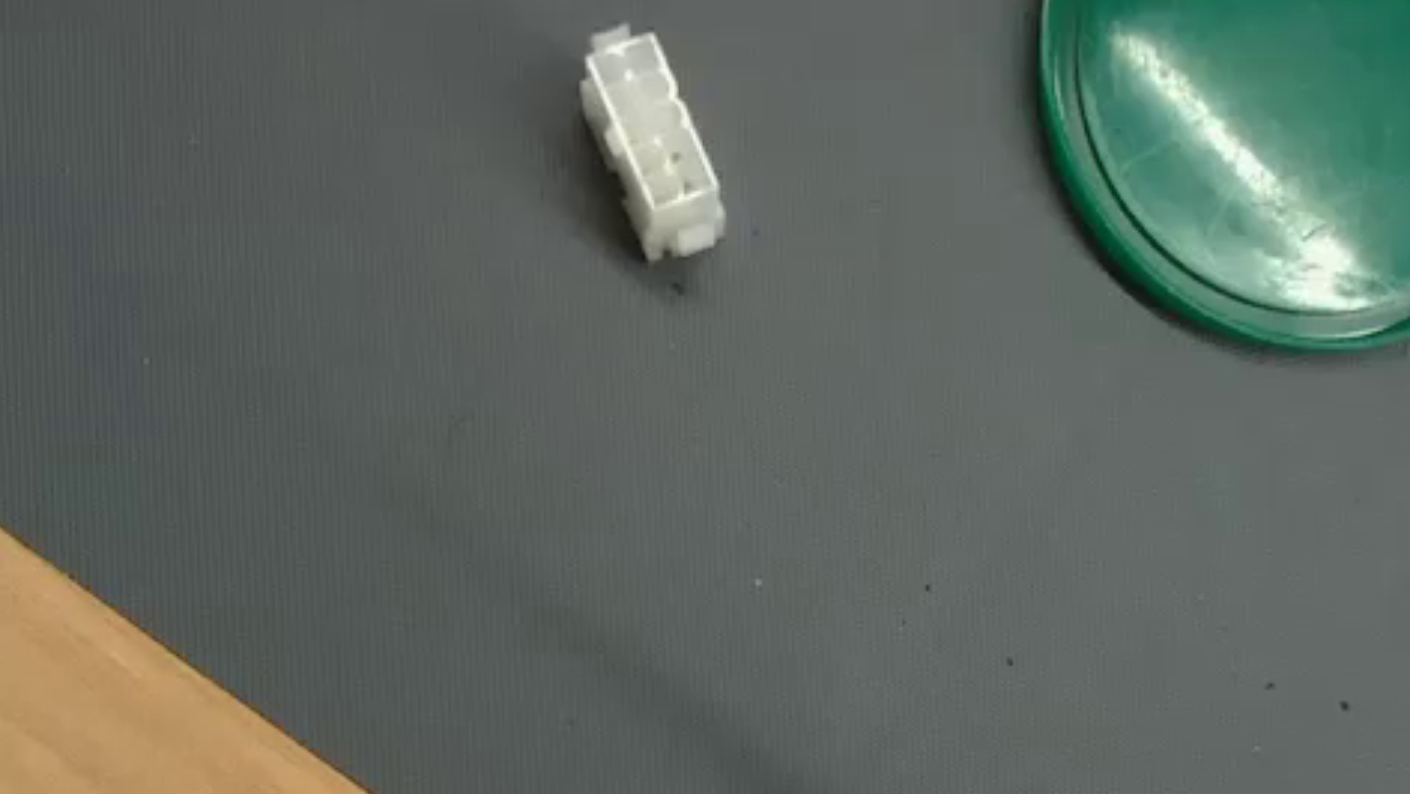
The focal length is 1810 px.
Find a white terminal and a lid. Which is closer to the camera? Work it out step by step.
White terminal: at (631, 97), depth ~ 23.9 cm
Lid: at (1321, 73), depth ~ 27.2 cm
Depths: 23.9 < 27.2
Closer: white terminal
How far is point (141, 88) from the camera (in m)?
0.25
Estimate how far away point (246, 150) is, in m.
0.25
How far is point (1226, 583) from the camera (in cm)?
26.7
